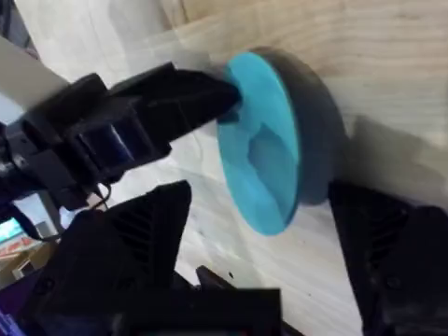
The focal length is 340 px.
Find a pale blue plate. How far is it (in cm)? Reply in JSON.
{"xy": [258, 130], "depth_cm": 22.2}
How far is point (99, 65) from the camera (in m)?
0.439
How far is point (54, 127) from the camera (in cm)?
20.0
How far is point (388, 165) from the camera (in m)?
0.174
